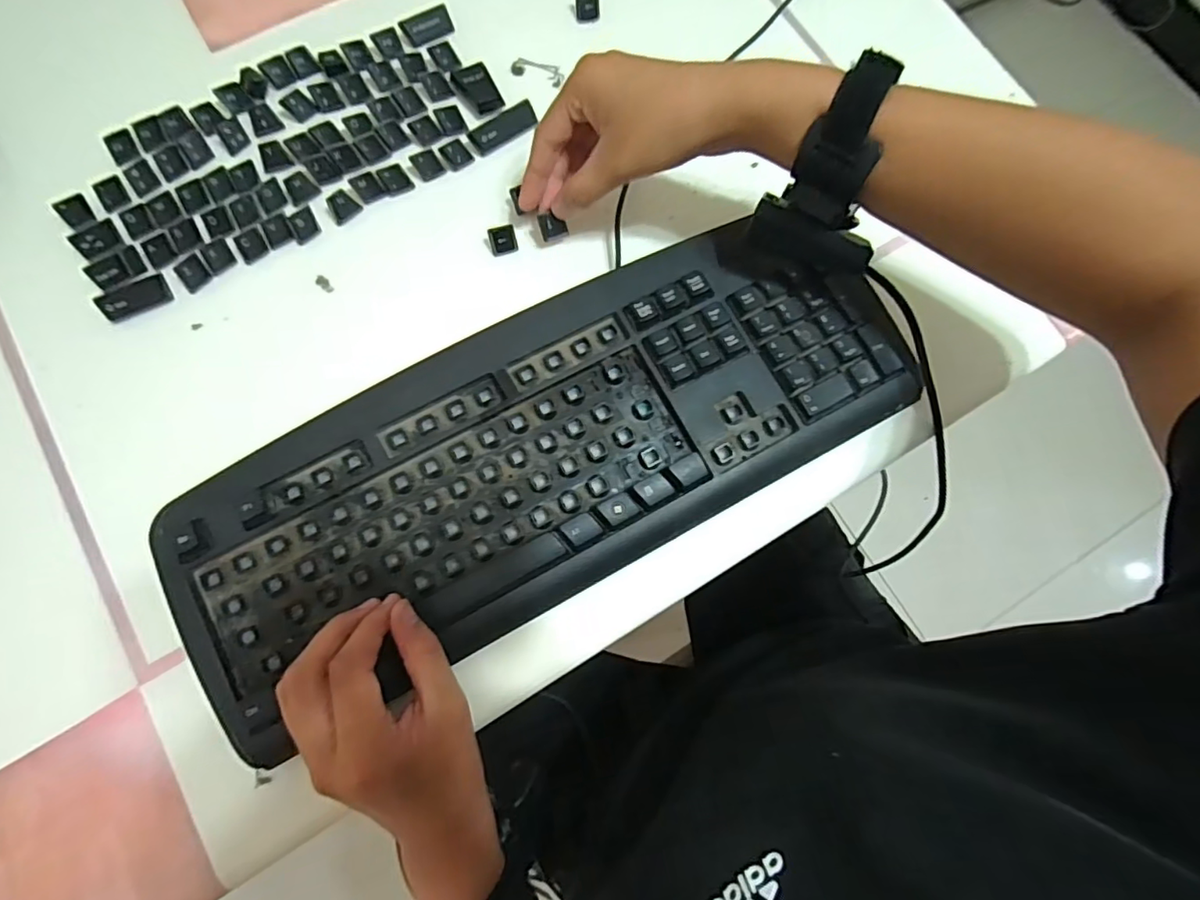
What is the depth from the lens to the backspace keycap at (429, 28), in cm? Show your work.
Opposite edges: (404, 35), (449, 16)
Physical size parallel to the image plane: about 3.7 cm
Size in pixels = sqrt((449 - 404)^2 + (35 - 16)^2) = 49 px
Focal length: about 560 px
Distance = focal length * physical size / size in pixels = 560 * 3.7 / 49 = 42.3 cm
